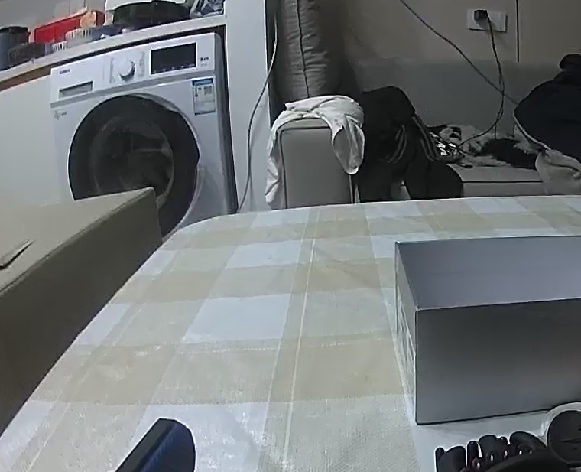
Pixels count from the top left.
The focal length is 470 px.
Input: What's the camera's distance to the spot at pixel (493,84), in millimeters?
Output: about 1605 mm
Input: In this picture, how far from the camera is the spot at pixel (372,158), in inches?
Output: about 51 in
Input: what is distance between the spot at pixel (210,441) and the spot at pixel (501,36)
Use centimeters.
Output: about 206 cm
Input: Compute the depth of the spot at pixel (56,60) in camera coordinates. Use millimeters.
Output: about 1409 mm
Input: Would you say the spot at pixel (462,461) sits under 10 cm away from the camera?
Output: no
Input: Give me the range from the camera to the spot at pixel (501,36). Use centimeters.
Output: about 177 cm
